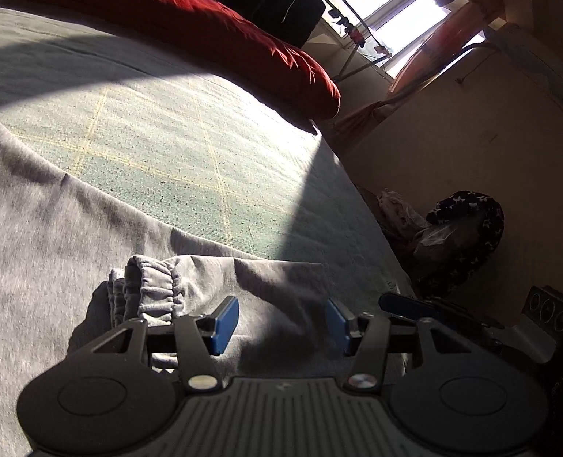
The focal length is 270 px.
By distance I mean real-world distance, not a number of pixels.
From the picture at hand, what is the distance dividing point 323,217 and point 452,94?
1.78m

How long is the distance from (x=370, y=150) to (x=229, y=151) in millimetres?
1722

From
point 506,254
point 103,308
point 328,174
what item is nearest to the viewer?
point 103,308

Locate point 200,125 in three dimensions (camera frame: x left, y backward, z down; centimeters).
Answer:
(11.9, -37.2, -15.3)

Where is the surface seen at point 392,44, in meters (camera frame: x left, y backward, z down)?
(-1.046, -2.017, -1.773)

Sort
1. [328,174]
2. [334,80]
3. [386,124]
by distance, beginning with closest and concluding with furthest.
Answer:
1. [328,174]
2. [386,124]
3. [334,80]

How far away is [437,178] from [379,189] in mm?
411

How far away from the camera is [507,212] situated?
1157 mm

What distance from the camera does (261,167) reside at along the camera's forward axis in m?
0.41

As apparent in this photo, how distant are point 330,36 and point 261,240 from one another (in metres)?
2.78

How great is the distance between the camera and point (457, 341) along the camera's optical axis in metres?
0.07

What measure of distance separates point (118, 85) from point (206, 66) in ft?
1.12

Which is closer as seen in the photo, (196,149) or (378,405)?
(378,405)

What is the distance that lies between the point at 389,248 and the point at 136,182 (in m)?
0.65

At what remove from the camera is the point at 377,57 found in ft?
6.46

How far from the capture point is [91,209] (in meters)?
0.16

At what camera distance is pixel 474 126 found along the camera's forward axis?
135.9 centimetres

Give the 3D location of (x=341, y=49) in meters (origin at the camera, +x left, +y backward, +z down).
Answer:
(-0.611, -2.339, -1.865)

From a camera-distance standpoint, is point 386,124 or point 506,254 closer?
point 506,254

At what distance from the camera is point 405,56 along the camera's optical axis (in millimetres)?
1858

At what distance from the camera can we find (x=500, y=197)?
1.20 m

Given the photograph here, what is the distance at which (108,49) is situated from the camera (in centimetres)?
32.4

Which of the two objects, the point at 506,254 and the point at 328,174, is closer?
the point at 328,174
